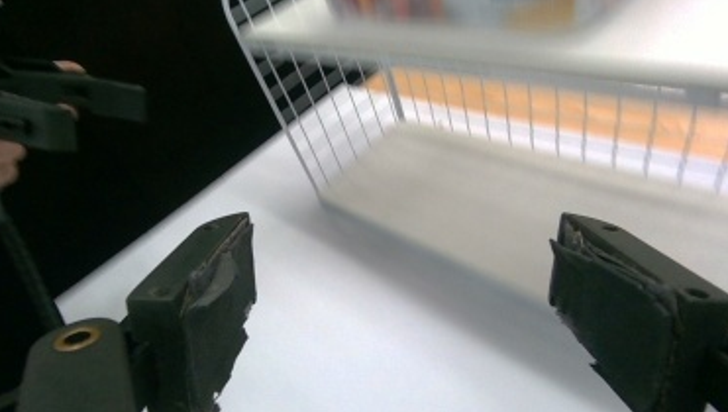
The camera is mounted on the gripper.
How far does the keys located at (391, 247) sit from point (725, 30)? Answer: I'd need a view that shows the keys, and this one doesn't.
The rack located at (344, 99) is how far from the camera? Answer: 65.3 cm
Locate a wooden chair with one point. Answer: This image doesn't seem to have a wooden chair in it.
